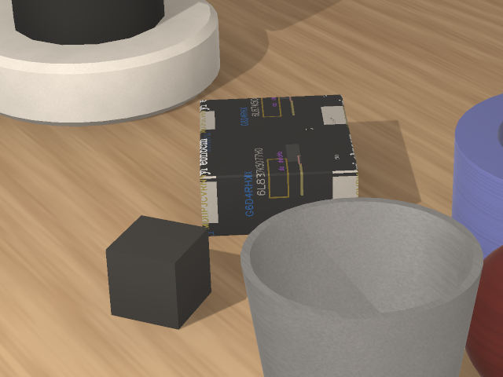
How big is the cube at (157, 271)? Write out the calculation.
Actual span ~ 4.3 cm
Opposite edges: (148, 323), (167, 220)
Span in pixels = sqrt((167 - 148)**2 + (323 - 220)**2) = 105 px
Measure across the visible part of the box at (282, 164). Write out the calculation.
Actual span ~ 6.8 cm
Opposite edges: (200, 168), (355, 162)
Span in pixels = sqrt((355 - 200)**2 + (168 - 162)**2) = 155 px
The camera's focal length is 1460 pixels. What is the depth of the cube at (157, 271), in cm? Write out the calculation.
Distance from the camera = focal length * actual span / span in pixels = 1460 * 4.3 / 105 = 59.8 cm
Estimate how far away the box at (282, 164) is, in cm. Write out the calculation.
Distance from the camera = focal length * actual span / span in pixels = 1460 * 6.8 / 155 = 64.1 cm
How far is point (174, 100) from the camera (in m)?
0.765
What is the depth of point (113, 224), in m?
0.660
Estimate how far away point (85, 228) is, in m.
0.657
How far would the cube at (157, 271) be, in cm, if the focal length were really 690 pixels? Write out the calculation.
Distance from the camera = focal length * actual span / span in pixels = 690 * 4.3 / 105 = 28.3 cm
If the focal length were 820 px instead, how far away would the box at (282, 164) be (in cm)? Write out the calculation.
Distance from the camera = focal length * actual span / span in pixels = 820 * 6.8 / 155 = 36.0 cm
